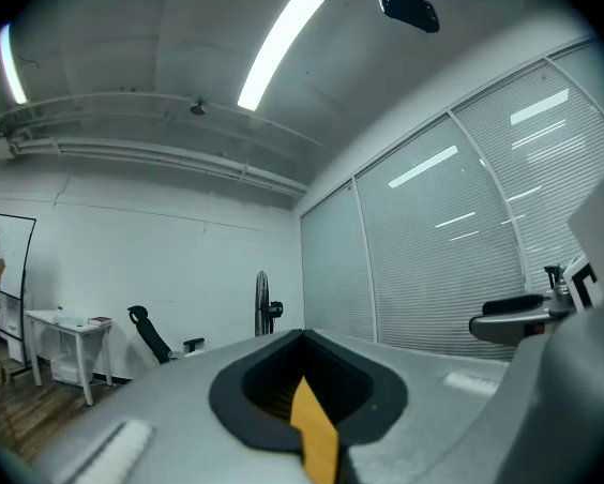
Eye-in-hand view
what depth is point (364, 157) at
The z-distance from the camera to point (364, 157) is 144 cm.

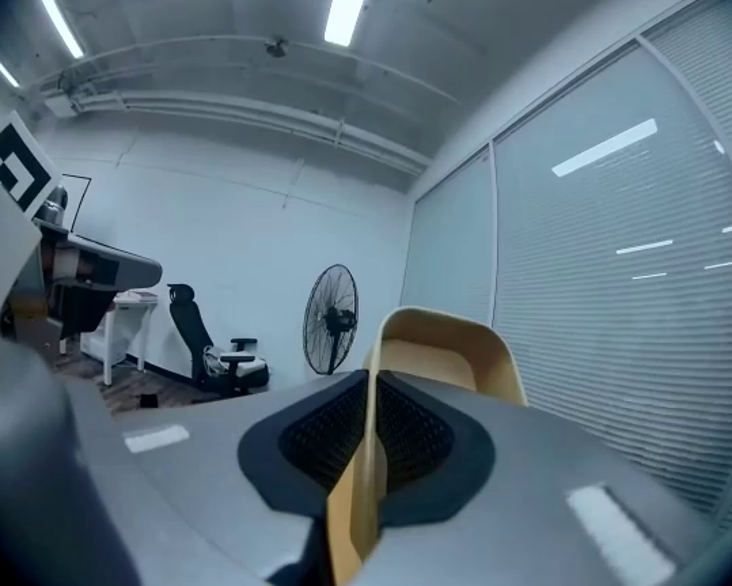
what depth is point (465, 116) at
The z-distance from the camera to point (465, 116) is 120 cm.

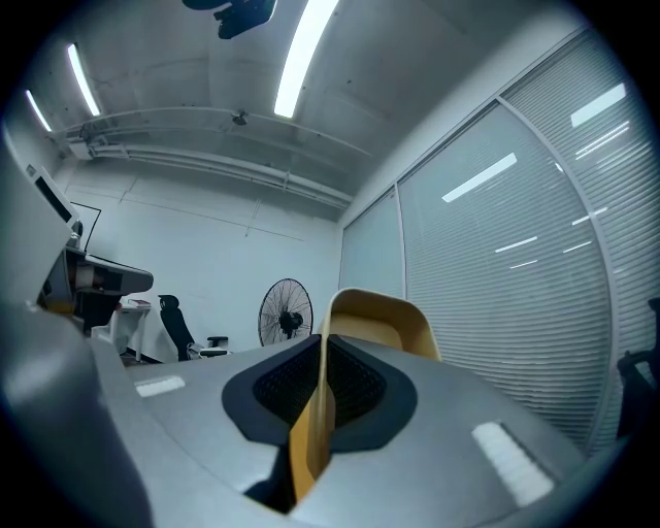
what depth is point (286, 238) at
The z-distance from the camera to point (286, 238) is 207 cm.

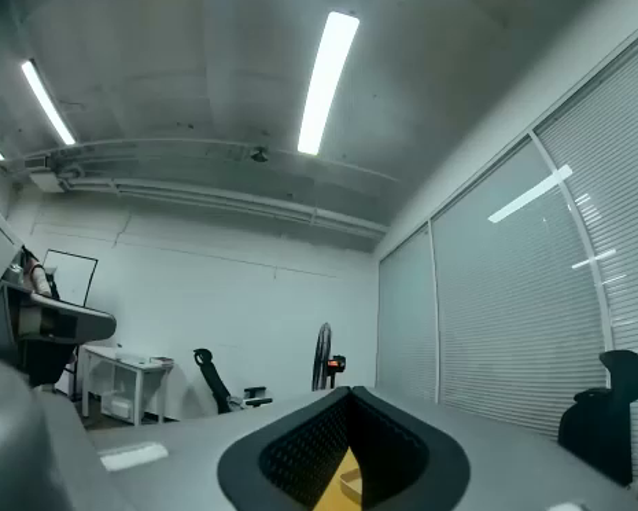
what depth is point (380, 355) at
The z-distance from the camera to point (380, 355) is 201 cm.

